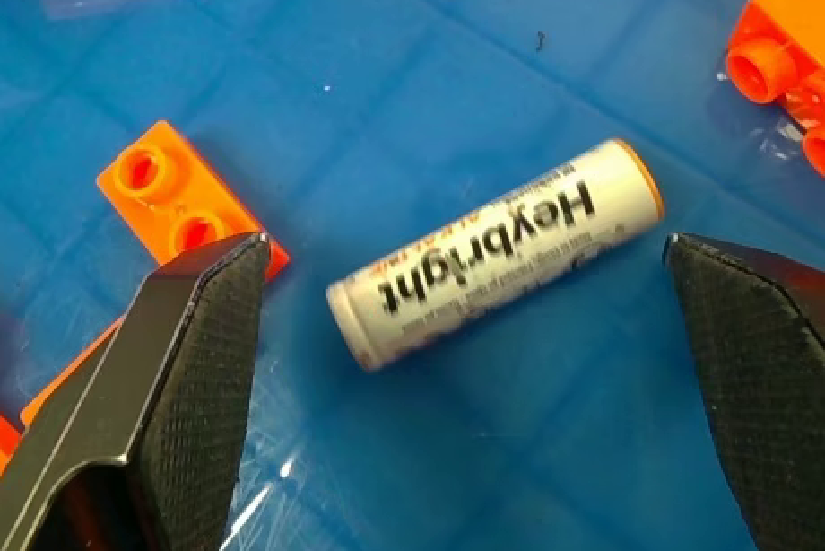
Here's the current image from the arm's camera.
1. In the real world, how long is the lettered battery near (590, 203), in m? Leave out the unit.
0.050
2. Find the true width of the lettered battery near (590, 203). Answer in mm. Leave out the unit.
13
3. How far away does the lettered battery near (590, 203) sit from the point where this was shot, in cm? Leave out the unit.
10.1
